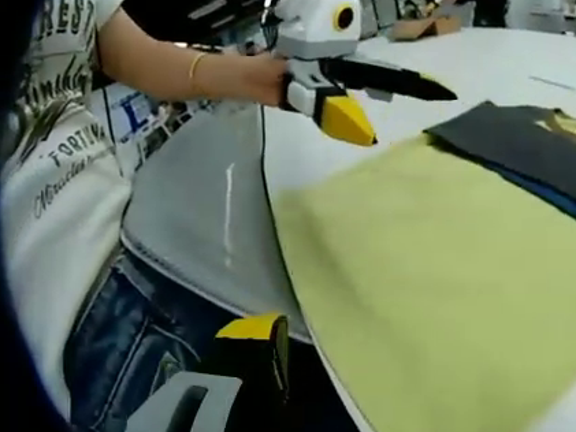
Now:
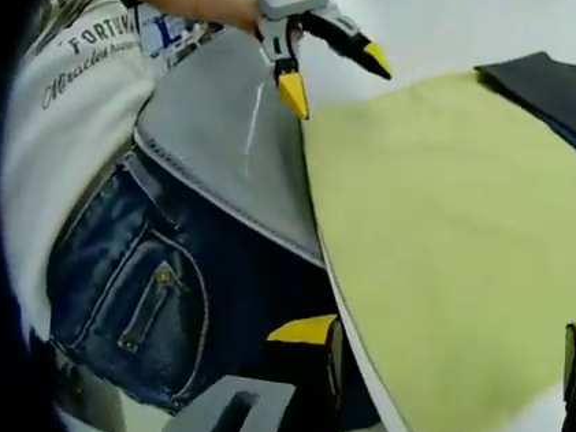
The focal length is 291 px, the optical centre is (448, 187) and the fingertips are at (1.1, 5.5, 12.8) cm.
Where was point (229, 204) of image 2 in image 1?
[216, 296]
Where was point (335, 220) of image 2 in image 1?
[316, 299]
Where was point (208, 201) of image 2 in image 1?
[197, 295]
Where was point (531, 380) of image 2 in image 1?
[521, 413]
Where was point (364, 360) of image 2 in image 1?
[362, 422]
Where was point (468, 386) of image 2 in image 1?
[460, 428]
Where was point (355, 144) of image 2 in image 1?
[323, 225]
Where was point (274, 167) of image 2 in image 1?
[252, 253]
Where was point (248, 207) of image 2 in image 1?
[233, 296]
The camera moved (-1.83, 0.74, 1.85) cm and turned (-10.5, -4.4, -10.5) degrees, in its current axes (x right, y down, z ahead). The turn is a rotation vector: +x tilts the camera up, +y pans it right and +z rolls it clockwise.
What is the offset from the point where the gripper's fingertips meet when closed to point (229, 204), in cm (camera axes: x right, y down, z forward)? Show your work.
Same point in image 1: (216, 296)
Lens distortion: too large to triangulate
Estimated depth: about 15.4 cm
Right of the camera: about -14.7 cm
Down from the camera: about 1.1 cm
From the fingertips = (right, down, depth) - fingertips = (-14.7, 1.1, 15.4) - (1.1, 5.5, 12.8) = (-15.8, -4.4, 2.6) cm
Would the fingertips close on that exact spot? no
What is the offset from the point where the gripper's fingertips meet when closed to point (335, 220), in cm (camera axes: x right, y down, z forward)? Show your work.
Same point in image 1: (316, 299)
Lens distortion: too large to triangulate
Estimated depth: about 23.1 cm
Right of the camera: about -9.5 cm
Down from the camera: about 2.8 cm
From the fingertips = (right, down, depth) - fingertips = (-9.5, 2.8, 23.1) - (1.1, 5.5, 12.8) = (-10.6, -2.7, 10.3) cm
Would the fingertips close on that exact spot? no
